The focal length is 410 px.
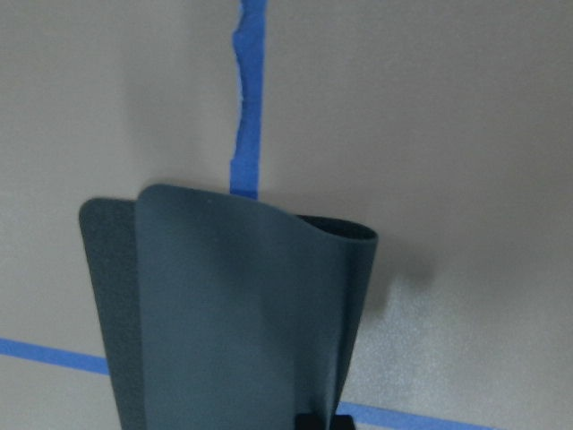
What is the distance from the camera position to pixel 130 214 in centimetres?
15.7

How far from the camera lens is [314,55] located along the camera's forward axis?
12.4cm

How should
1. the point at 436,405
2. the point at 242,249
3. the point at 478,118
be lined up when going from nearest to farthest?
1. the point at 478,118
2. the point at 242,249
3. the point at 436,405

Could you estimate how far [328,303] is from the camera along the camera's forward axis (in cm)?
13.5

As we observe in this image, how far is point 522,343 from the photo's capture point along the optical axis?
0.15 meters

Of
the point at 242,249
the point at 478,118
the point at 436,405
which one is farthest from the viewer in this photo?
the point at 436,405

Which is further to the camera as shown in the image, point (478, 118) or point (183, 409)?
point (183, 409)

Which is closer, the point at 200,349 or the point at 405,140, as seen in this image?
the point at 405,140

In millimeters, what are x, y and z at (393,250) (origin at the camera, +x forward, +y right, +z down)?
(145, 38, 13)

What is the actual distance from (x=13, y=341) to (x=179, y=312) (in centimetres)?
9.7

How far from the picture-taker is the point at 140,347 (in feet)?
0.59

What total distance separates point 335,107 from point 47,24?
3.84 inches

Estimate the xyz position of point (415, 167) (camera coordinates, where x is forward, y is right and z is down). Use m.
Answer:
(0.133, 0.041, -0.015)

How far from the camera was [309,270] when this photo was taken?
0.448 ft

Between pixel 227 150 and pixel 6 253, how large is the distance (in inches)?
4.42

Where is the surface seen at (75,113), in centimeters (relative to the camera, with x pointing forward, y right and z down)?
(14.5, -7.4, -3.5)

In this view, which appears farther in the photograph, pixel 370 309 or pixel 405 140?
pixel 370 309

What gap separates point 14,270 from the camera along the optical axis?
0.18m

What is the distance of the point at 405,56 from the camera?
120mm

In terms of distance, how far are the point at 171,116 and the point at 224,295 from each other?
6.7 cm

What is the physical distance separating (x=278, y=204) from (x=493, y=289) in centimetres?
8.1

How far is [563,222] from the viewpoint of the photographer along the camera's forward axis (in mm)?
132

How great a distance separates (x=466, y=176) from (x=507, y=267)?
0.04 m
